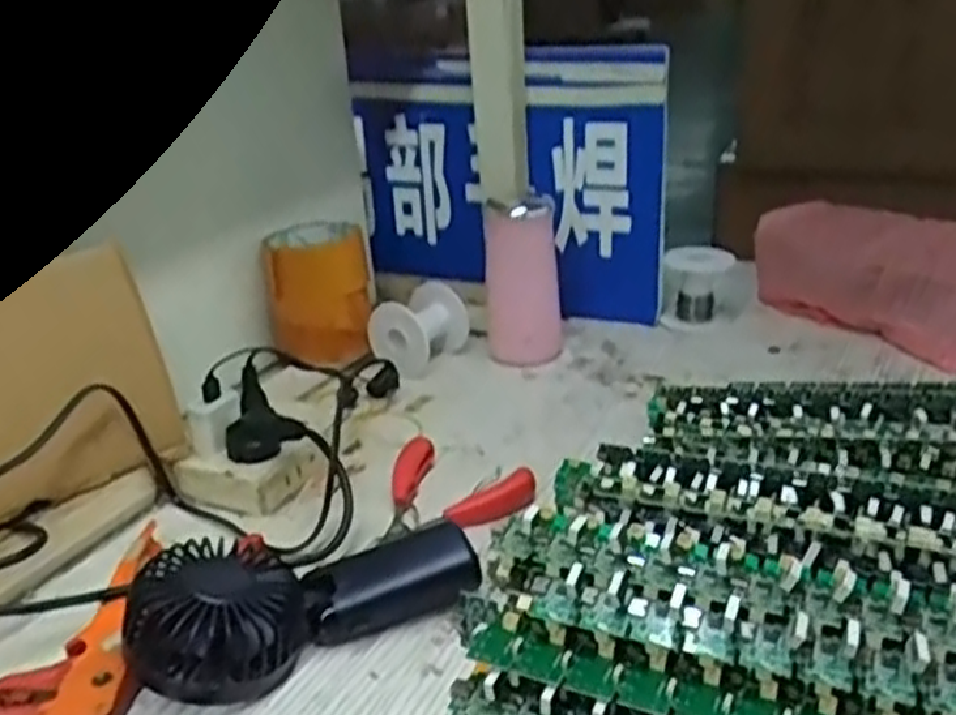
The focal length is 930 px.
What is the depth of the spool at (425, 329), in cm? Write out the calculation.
Endpoints: (375, 355), (461, 299)
Actual size ≈ 9.0 cm
Size in pixels = √((461 − 375)² + (355 − 299)²) = 103 px
Depth = focal length × actual size / size in pixels = 930 × 9.0 / 103 = 81.3 cm
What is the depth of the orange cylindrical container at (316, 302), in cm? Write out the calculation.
Endpoints: (317, 221), (317, 364)
Actual size ≈ 12.7 cm
Size in pixels = 364 − 221 = 143 px
Depth = focal length × actual size / size in pixels = 930 × 12.7 / 143 = 82.6 cm
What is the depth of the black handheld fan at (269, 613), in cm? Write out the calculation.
Endpoints: (125, 613), (478, 585)
Actual size ≈ 18.9 cm
Size in pixels = √((478 − 125)² + (613 − 585)²) = 354 px
Depth = focal length × actual size / size in pixels = 930 × 18.9 / 354 = 49.7 cm
